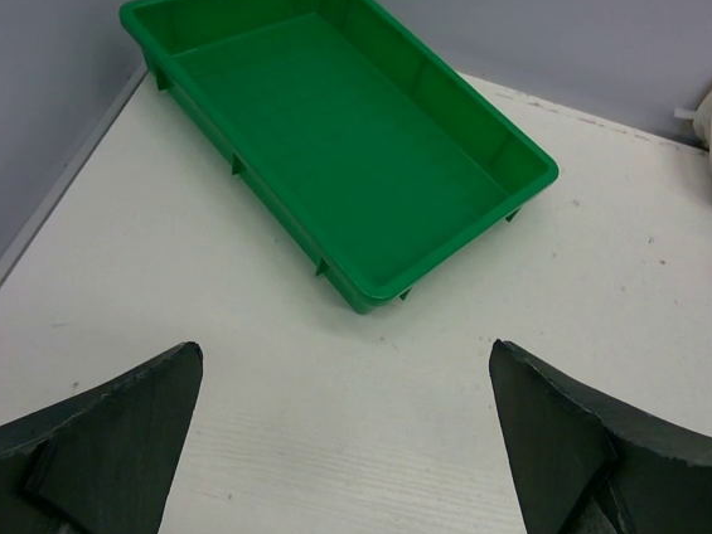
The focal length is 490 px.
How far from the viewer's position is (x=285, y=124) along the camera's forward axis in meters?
0.50

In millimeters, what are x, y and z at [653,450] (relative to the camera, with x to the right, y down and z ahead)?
(44, 27, 70)

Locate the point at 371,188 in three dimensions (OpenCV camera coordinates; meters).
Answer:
(0.015, -0.076, 0.475)

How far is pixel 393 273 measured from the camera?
1.410 feet

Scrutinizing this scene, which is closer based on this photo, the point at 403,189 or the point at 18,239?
the point at 18,239

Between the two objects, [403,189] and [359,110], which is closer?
[403,189]

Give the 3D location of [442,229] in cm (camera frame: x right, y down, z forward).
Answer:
(8.3, -3.5, 46.3)

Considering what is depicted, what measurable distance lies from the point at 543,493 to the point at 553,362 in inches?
13.38

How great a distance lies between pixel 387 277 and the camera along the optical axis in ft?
1.40

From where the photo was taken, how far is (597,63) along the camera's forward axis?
593mm

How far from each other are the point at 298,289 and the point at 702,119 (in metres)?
0.57

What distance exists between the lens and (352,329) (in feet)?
1.31

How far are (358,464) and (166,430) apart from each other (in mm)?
250

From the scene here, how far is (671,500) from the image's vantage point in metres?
0.06

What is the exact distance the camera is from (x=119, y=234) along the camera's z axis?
0.41m

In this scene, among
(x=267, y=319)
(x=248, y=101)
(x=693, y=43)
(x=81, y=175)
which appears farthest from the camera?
(x=693, y=43)

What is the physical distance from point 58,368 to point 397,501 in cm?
25.3

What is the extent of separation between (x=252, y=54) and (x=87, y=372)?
0.37 meters

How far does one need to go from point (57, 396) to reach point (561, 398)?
1.138 ft

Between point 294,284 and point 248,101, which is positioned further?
point 248,101

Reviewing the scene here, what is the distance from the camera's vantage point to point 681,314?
1.541 feet

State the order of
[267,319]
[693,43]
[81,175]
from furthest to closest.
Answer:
[693,43]
[81,175]
[267,319]

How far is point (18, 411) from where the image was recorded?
0.33 m
